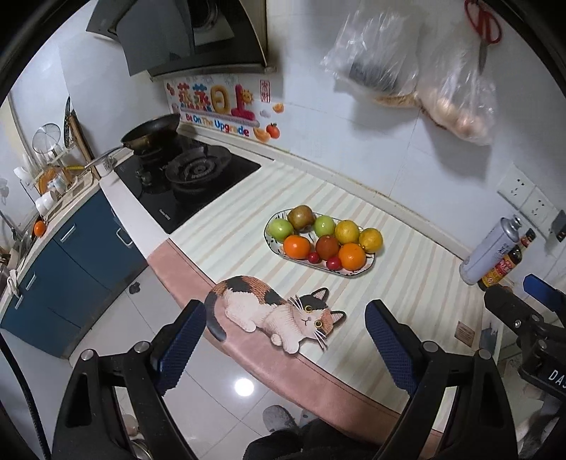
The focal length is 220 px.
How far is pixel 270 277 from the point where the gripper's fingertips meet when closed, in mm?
366

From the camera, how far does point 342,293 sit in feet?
1.527

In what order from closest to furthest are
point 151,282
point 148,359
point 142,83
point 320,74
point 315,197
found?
point 148,359, point 320,74, point 315,197, point 142,83, point 151,282

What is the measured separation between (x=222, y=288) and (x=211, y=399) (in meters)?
0.901

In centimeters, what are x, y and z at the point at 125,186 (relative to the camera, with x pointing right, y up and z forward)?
(-67.9, 22.9, 72.3)

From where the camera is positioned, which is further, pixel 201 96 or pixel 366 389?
pixel 201 96

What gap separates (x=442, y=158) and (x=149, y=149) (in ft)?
3.586

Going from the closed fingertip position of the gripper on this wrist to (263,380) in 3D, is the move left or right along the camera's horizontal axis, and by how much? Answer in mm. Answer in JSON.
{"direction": "left", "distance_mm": 41}

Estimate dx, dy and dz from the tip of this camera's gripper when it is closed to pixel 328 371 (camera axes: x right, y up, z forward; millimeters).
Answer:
(85, -221, 232)

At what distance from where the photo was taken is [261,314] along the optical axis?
17.26 inches

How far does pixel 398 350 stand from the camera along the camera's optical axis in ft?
0.244

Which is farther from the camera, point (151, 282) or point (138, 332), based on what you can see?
point (151, 282)

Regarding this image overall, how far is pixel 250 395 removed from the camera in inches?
36.57

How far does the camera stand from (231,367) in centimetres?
102.0

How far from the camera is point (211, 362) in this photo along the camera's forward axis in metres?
1.027

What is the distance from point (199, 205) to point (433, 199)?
2.268 feet

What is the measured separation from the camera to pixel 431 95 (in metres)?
0.264

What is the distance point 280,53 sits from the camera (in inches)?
17.93

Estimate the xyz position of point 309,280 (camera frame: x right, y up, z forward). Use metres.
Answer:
(0.057, -0.091, 0.488)

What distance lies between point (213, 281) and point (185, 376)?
3.006 ft

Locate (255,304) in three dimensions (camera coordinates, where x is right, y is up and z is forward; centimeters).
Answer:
(-6.2, -13.8, 45.2)

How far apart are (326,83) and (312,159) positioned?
0.272 m

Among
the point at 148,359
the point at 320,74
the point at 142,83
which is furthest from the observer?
the point at 142,83

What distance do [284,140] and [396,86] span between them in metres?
0.456

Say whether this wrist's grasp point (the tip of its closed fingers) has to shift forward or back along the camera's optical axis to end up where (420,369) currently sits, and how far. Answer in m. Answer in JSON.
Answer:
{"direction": "back", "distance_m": 0.071}

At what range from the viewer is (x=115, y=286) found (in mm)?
1162

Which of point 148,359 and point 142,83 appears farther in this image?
point 142,83
